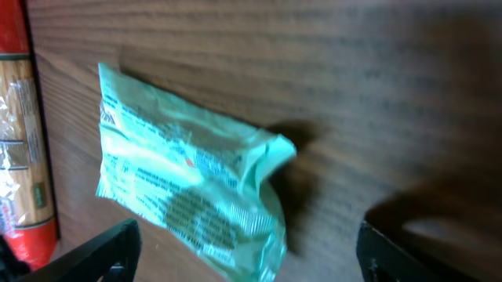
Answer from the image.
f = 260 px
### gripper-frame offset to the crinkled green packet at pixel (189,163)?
left: 0.9 in, then up: 0.8 in, then forward: 0.6 in

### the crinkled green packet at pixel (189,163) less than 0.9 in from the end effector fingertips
no

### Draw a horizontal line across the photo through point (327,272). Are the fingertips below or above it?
above

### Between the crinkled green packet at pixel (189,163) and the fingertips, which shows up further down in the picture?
the fingertips

